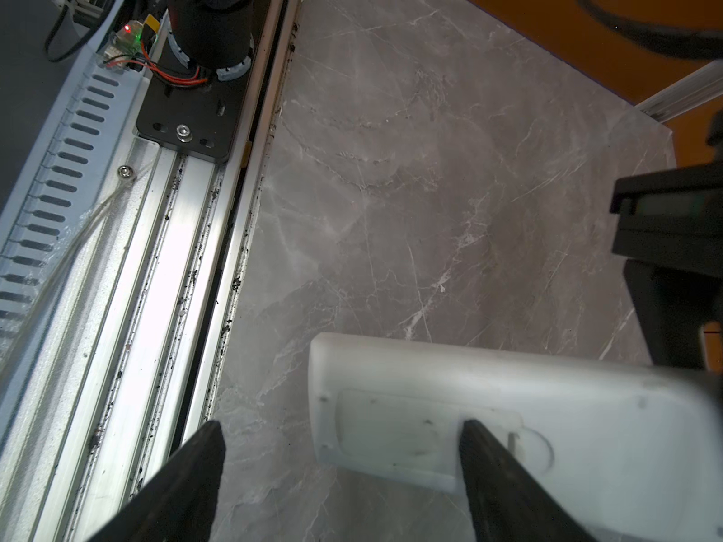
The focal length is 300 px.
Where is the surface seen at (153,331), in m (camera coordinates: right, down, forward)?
(-0.153, 0.042, 0.218)

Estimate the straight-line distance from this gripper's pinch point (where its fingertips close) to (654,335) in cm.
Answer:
10.9

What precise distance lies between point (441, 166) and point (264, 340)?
26.4cm

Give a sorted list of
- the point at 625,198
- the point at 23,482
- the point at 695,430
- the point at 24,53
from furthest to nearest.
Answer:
the point at 24,53, the point at 23,482, the point at 625,198, the point at 695,430

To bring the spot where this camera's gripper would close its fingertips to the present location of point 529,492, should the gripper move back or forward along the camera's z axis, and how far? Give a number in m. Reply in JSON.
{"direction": "back", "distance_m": 0.026}

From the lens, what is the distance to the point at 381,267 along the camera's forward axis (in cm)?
30.0

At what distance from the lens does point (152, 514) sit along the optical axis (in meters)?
0.059

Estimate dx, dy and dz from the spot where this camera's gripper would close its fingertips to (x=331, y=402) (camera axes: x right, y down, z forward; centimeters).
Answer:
(-0.4, -0.6, 0.7)

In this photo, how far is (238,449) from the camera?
0.737 feet

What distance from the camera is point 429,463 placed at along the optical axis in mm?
101

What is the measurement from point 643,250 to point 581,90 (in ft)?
1.817

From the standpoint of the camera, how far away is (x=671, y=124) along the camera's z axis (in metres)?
0.626

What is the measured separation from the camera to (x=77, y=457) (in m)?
0.189

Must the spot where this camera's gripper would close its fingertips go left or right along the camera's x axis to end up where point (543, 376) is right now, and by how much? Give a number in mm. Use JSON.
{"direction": "right", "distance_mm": 62}

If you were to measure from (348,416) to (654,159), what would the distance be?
73.8 centimetres

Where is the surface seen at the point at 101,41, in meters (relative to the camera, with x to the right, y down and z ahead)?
(-0.211, -0.174, 0.231)

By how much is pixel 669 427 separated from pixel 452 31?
1.541 feet

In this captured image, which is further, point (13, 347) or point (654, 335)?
point (13, 347)

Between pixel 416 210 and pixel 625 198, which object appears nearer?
pixel 625 198

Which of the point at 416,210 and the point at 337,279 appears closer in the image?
the point at 337,279

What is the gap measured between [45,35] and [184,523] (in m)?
0.335

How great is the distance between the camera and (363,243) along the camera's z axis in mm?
297

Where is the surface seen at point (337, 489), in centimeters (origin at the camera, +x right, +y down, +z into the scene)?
(-2.0, 16.4, 24.9)

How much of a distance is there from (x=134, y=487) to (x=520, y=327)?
37.7 centimetres

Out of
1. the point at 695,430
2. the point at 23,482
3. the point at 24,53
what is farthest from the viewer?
the point at 24,53

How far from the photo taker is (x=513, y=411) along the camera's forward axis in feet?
0.315

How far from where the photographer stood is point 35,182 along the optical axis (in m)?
0.201
